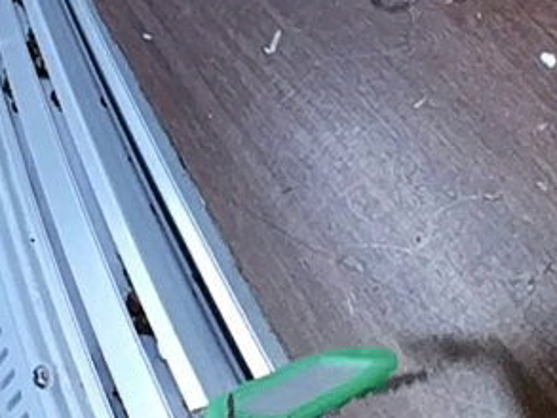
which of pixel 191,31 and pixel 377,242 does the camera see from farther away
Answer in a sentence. Between pixel 191,31 and pixel 377,242, the object deeper in the scene is pixel 191,31.
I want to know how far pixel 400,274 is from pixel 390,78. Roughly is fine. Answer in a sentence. A string stretched from pixel 400,274 to pixel 390,78 would measure 5 cm.
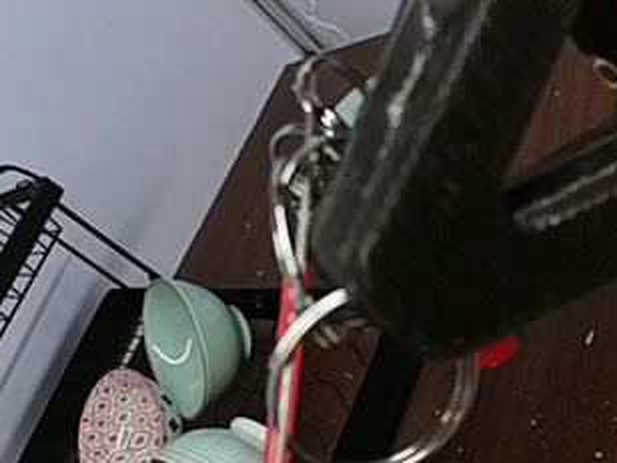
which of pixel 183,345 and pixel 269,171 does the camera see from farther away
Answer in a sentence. Between pixel 183,345 and pixel 269,171, the object deeper in the scene is pixel 269,171.
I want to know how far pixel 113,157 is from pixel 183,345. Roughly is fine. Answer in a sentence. A string stretched from pixel 113,157 to pixel 183,345 would measure 29 cm.
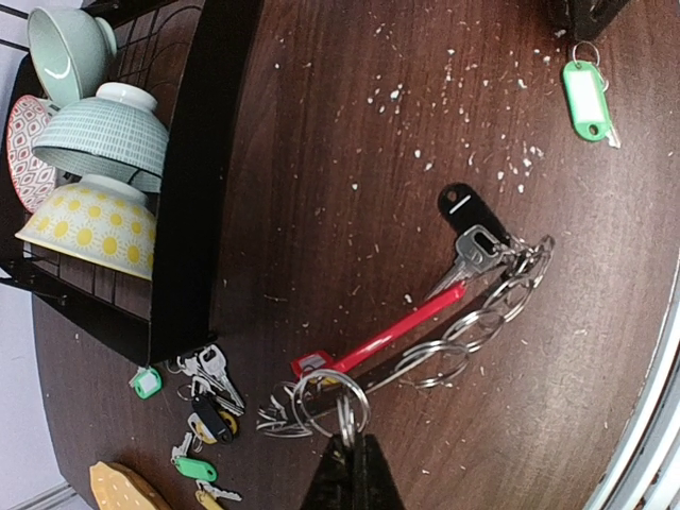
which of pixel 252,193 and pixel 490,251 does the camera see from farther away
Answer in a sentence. Between pixel 252,193 and pixel 490,251, the object deeper in the scene is pixel 252,193.
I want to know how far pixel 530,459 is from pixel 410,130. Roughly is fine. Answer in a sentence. A string stretched from pixel 530,459 to pixel 410,130 would measure 21 cm.
